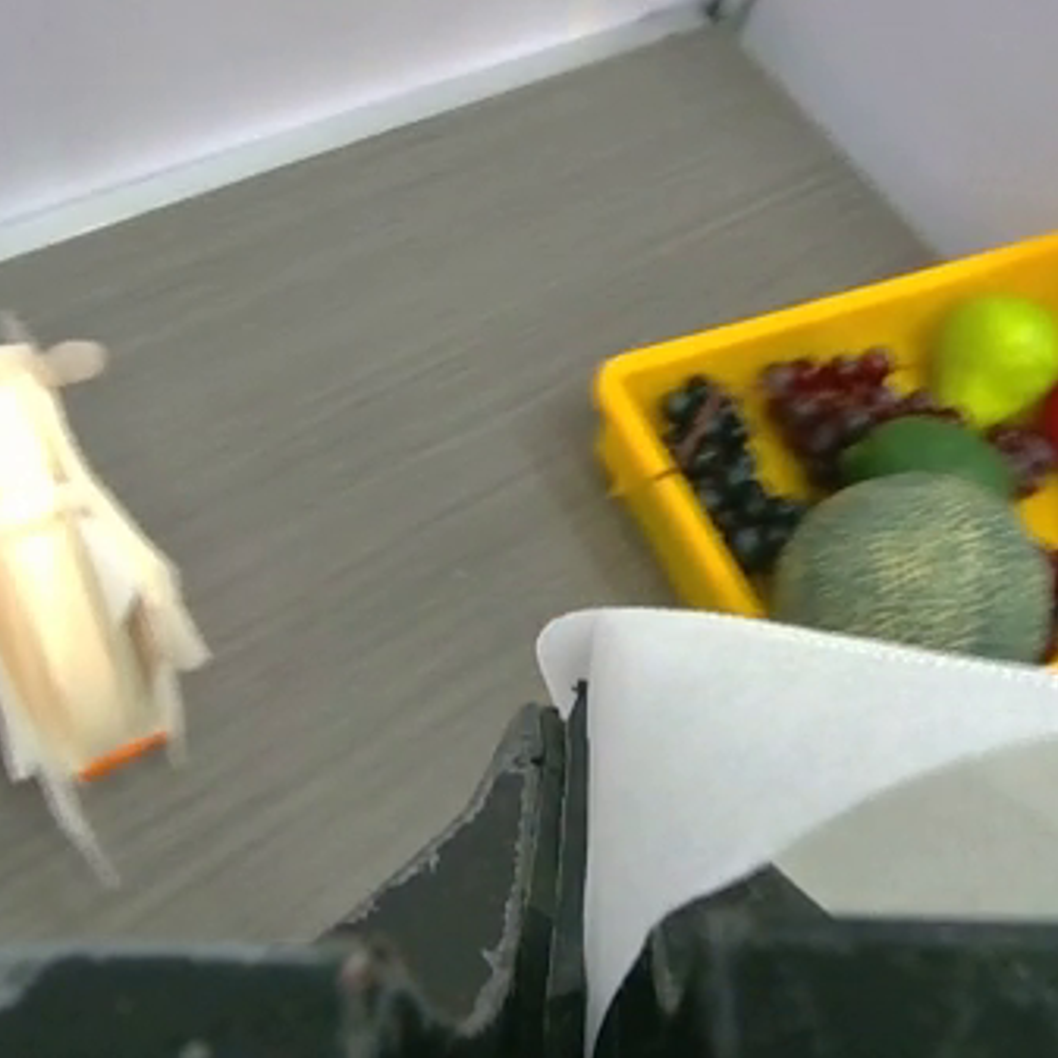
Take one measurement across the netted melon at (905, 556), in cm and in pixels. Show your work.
Real span ≈ 11.2 cm
Edge pixels: (791, 537), (1048, 580)
Span in pixels = √((1048 - 791)² + (580 - 537)²) = 261 px
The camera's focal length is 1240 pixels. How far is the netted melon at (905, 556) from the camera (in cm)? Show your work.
Depth = focal length · real span / span in pixels = 1240 · 11.2 / 261 = 53.2 cm
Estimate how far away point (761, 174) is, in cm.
81.6
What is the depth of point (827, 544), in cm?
53.3
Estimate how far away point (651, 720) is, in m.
0.119
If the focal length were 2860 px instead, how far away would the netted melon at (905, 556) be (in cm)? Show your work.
Depth = focal length · real span / span in pixels = 2860 · 11.2 / 261 = 122.7 cm
